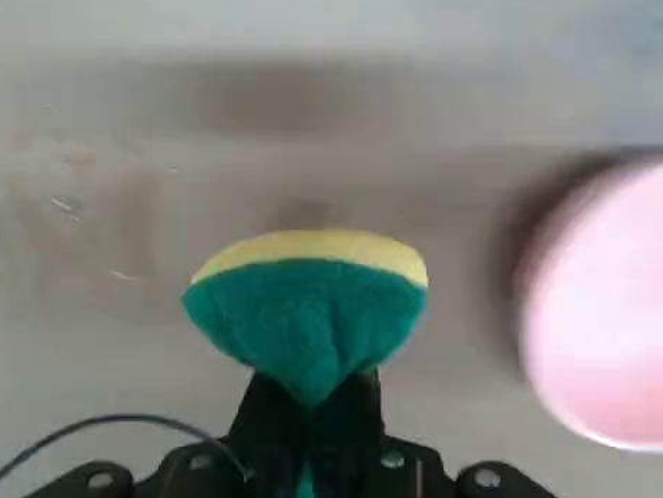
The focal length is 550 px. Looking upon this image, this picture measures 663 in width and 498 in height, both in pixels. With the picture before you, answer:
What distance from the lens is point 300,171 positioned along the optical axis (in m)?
0.243

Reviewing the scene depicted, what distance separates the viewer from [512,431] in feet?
0.999

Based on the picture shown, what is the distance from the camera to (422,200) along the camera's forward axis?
9.87 inches

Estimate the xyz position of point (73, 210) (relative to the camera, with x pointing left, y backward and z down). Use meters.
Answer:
(0.113, -0.244, -0.017)

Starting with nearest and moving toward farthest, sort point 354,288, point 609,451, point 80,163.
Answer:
point 354,288
point 80,163
point 609,451

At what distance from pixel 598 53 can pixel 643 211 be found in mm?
74

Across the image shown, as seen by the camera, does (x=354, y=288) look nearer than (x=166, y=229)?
Yes

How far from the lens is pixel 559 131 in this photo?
242 mm

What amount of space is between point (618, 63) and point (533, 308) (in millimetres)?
113

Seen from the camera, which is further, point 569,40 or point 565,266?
point 565,266

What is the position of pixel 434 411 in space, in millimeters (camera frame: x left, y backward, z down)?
(-55, -297, 87)

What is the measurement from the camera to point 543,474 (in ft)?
1.042

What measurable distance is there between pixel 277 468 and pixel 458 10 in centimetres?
18.9

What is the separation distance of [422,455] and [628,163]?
0.643ft

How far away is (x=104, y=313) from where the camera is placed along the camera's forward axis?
26.4 centimetres

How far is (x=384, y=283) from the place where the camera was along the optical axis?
0.143m

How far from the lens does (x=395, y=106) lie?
0.767 ft

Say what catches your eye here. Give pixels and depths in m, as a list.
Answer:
- green sponge (307,304): 0.139 m
